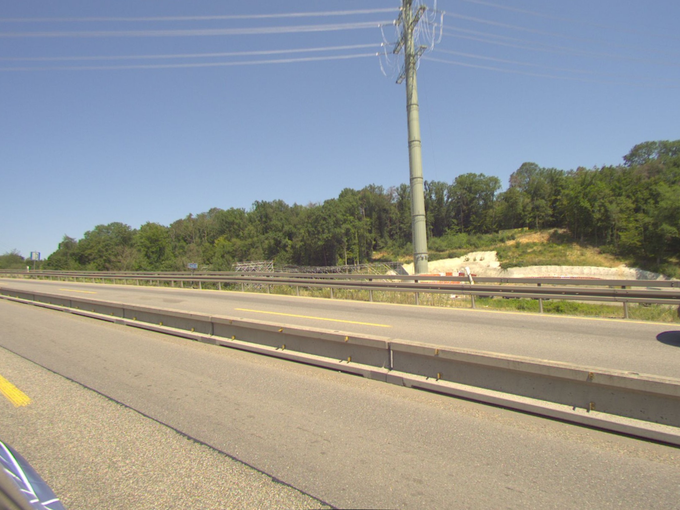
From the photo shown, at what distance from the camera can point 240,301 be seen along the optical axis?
16.1 metres

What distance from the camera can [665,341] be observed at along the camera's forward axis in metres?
7.06

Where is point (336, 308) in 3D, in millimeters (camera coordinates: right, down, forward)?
(-85, 1614, 13199)

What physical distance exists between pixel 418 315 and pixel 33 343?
841 centimetres

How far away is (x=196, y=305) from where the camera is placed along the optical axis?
14.8 meters

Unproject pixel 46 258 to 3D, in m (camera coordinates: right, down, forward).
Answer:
(-30.54, 0.31, 45.07)

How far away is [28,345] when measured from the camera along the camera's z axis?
8125 millimetres

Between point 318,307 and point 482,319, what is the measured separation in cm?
543

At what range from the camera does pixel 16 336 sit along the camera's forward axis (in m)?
9.03

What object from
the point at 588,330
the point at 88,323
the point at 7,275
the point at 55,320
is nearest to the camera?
the point at 588,330

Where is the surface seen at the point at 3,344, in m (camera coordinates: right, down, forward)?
(-6.44, 1.67, 8.33)

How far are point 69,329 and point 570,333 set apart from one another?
35.6ft

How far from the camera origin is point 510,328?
8.85 meters

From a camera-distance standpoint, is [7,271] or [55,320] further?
[7,271]

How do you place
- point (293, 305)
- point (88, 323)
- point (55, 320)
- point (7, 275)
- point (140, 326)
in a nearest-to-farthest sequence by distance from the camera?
point (140, 326) < point (88, 323) < point (55, 320) < point (293, 305) < point (7, 275)

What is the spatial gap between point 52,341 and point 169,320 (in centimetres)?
217

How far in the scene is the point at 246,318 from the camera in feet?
37.1

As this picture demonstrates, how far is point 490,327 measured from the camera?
357 inches

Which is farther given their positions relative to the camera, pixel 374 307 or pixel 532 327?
pixel 374 307

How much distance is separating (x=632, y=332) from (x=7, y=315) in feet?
54.1

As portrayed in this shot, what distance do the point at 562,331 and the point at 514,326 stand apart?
0.97 m

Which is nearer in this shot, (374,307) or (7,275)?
(374,307)

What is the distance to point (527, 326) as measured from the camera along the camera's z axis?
9017 mm
